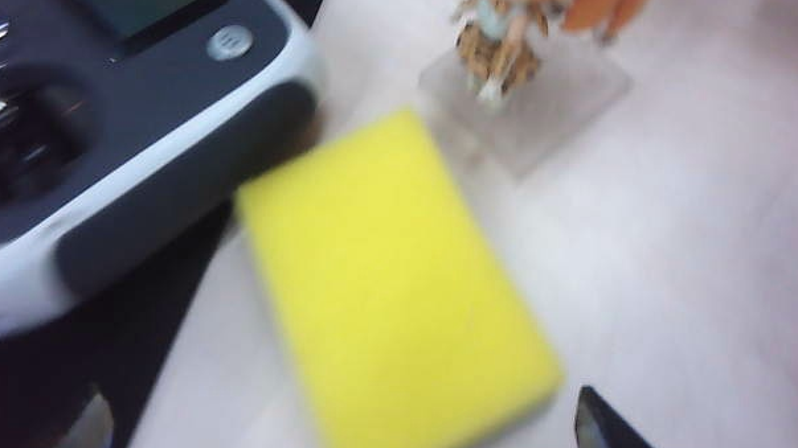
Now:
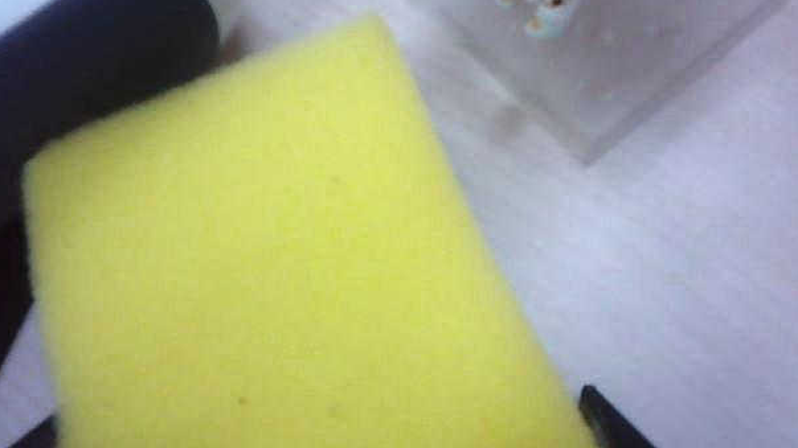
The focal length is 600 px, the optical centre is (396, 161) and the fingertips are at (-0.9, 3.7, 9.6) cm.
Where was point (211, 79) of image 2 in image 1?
[328, 144]
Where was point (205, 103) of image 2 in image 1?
[328, 157]
